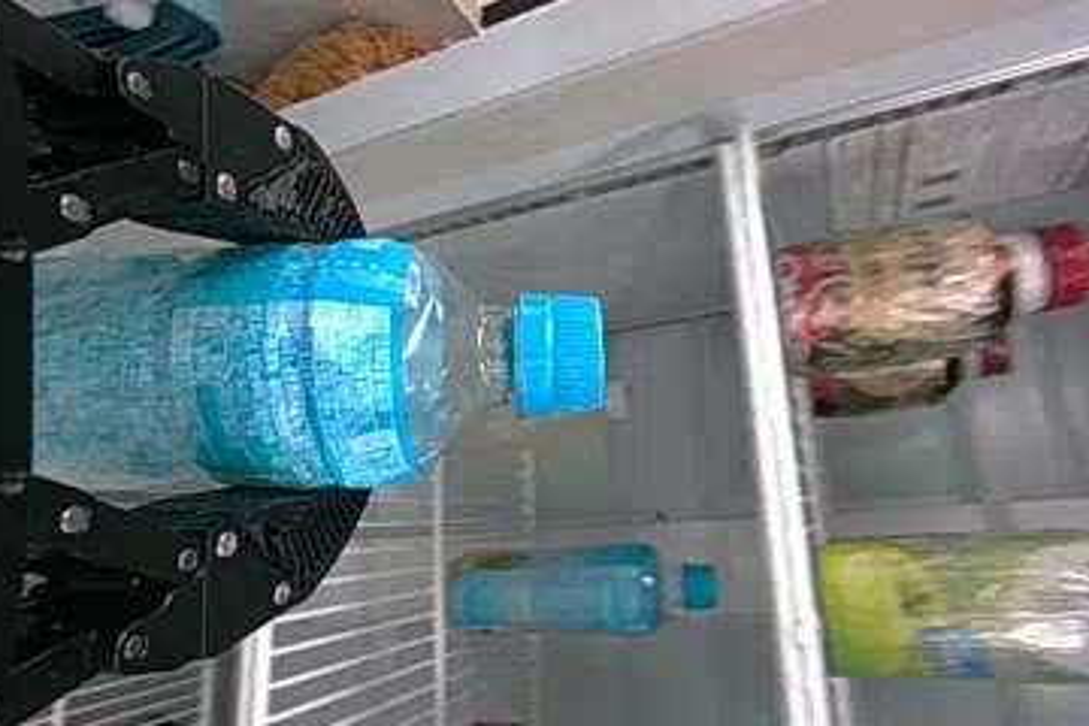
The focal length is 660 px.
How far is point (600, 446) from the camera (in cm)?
67.1
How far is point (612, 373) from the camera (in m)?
0.679
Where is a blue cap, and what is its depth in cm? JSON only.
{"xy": [561, 358], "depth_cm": 17.2}
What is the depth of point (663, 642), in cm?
61.1
